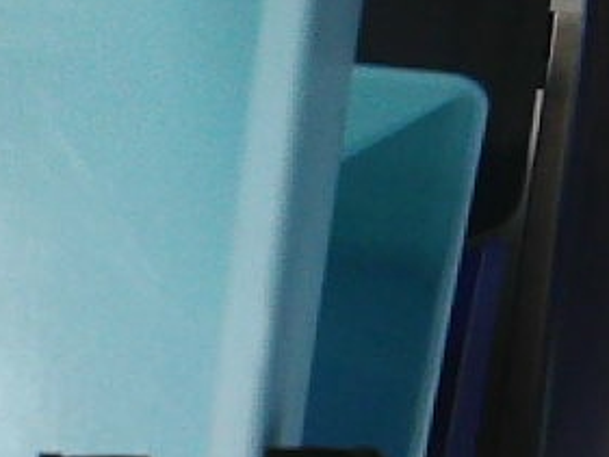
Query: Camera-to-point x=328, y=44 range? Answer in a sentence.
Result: The distance from the camera to point x=328, y=44 is 0.138 metres.
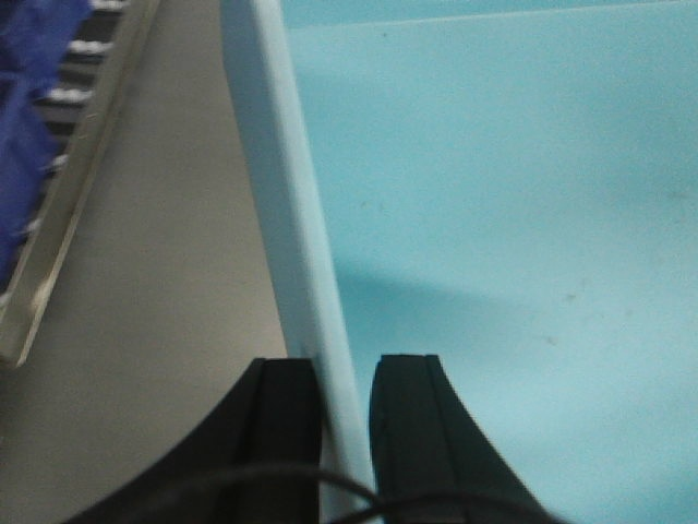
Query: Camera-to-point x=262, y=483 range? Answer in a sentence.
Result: The distance from the camera to point x=262, y=483 is 0.075 metres.
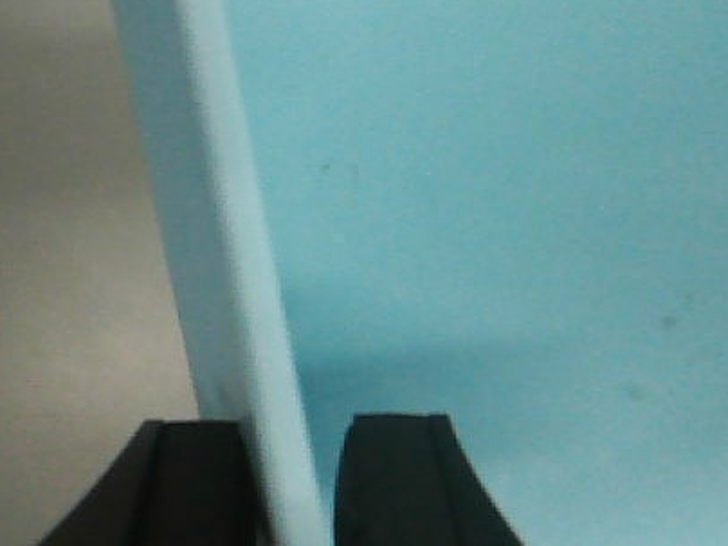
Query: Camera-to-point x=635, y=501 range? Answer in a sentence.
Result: The distance from the camera to point x=635, y=501 is 0.196 metres.
